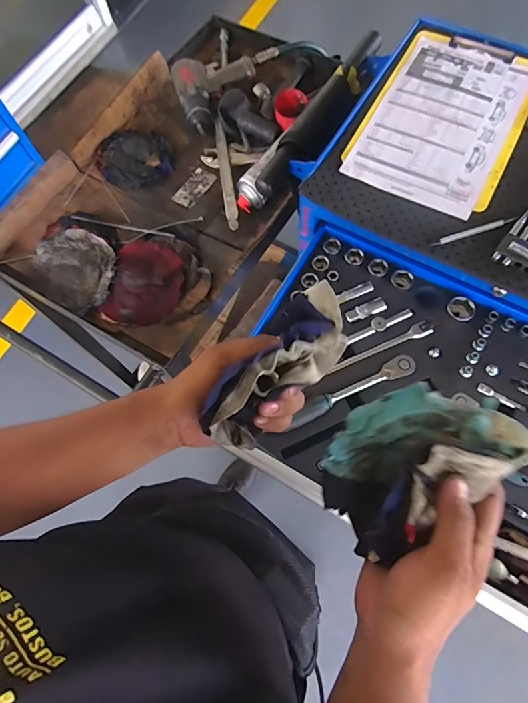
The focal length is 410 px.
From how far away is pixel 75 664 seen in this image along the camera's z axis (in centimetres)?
20.8

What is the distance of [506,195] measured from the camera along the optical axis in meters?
0.617

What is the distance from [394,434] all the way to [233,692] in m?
0.221

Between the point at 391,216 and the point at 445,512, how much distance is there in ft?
1.572

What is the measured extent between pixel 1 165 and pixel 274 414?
1.758m

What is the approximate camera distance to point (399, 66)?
0.723 meters

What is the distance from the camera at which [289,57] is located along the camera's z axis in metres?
0.940

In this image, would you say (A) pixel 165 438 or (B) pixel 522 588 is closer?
(A) pixel 165 438

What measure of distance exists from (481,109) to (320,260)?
358 mm

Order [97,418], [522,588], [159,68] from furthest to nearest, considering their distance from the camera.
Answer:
[159,68] → [522,588] → [97,418]

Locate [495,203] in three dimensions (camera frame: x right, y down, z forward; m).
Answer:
(0.347, -0.220, 0.614)

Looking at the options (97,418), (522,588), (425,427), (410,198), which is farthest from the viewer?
(410,198)

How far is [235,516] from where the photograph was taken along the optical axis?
0.511 meters

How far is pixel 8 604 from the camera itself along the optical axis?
216 mm

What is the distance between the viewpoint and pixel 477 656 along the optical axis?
1219 millimetres

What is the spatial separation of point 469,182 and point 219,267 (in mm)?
439

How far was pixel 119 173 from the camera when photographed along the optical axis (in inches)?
34.81

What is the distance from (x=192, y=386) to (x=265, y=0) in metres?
2.712

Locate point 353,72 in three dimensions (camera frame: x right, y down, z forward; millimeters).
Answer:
(167, -515, 779)

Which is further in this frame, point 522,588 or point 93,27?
point 93,27

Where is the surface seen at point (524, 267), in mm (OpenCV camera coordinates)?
(362, -115, 565)

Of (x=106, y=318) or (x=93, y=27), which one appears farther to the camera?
(x=93, y=27)

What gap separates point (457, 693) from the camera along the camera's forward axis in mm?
1202
